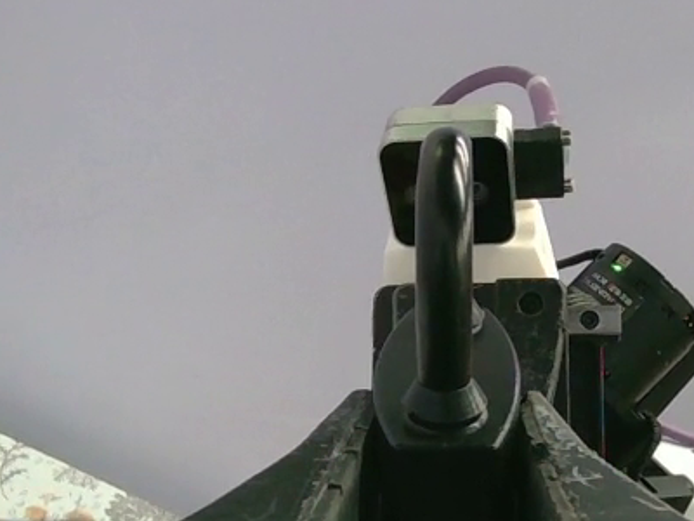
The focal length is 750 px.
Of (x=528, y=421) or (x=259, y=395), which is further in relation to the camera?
(x=259, y=395)

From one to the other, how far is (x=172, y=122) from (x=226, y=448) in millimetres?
345

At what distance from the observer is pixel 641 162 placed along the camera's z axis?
693mm

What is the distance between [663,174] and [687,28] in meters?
0.134

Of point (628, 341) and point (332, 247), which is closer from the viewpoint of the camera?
point (628, 341)

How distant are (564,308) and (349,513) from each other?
13.3 cm

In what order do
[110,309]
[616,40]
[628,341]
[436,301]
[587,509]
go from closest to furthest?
[587,509] → [436,301] → [628,341] → [616,40] → [110,309]

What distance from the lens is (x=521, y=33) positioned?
2.267 ft

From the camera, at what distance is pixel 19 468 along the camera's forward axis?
78.7 cm

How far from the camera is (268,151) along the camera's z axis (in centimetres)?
75.8

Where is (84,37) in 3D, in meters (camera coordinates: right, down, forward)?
(-0.245, -0.210, 0.767)

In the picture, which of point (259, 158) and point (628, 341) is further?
point (259, 158)

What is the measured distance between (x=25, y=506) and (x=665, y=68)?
2.400 feet

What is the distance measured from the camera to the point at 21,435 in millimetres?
862

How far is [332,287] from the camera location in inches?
30.41

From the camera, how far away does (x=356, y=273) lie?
0.765m

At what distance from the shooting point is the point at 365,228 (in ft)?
2.478

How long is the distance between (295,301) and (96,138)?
0.823 ft

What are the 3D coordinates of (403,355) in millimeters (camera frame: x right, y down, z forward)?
(10, 16, 126)

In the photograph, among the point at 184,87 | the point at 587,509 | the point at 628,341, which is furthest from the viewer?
the point at 184,87

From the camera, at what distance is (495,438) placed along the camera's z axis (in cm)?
11.1

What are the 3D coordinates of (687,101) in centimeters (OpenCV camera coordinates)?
(32.1, -15.1, 67.5)

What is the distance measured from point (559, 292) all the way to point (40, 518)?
2.196 ft
